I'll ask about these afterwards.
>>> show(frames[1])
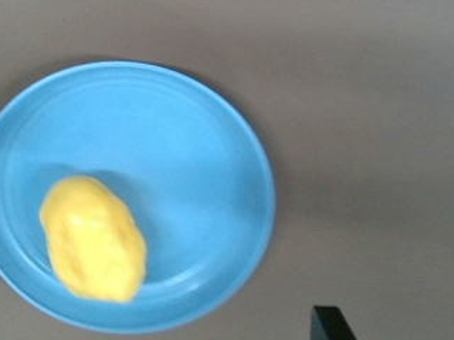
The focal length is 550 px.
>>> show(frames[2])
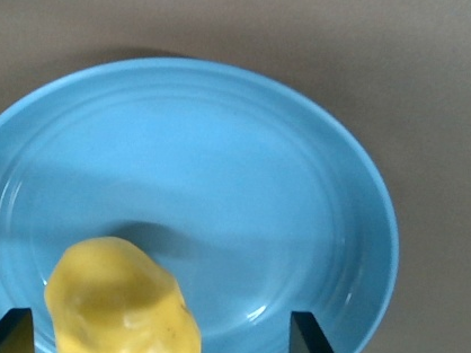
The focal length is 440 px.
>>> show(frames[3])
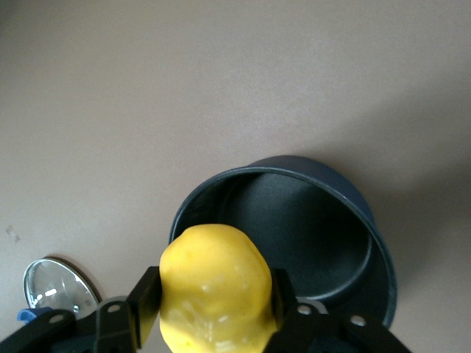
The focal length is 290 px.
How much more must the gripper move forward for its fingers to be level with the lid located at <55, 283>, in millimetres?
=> 253
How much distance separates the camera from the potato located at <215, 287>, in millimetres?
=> 131
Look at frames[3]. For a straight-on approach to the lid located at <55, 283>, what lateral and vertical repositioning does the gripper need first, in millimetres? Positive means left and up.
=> [262, -131]
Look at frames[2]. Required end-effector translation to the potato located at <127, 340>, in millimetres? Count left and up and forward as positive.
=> [14, -8, 0]
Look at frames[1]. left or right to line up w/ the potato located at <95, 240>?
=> left
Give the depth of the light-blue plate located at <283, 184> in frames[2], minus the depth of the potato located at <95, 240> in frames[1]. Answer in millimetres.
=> -143
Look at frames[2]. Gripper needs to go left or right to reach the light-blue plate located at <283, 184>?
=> right
